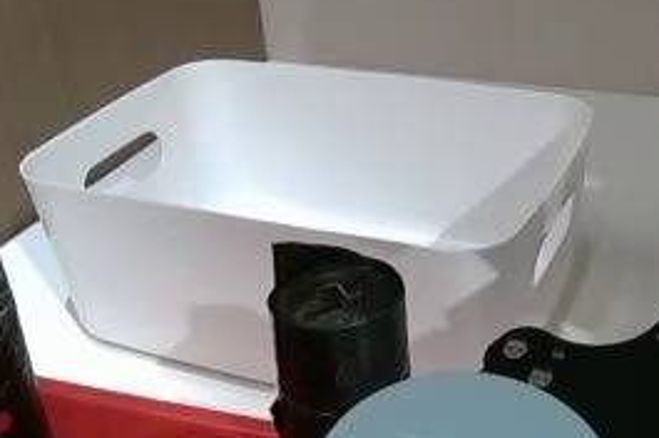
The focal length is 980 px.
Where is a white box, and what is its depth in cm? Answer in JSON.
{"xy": [207, 158], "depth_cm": 70.7}
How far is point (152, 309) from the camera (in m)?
0.56
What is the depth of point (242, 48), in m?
0.98
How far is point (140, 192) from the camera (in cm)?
65.8
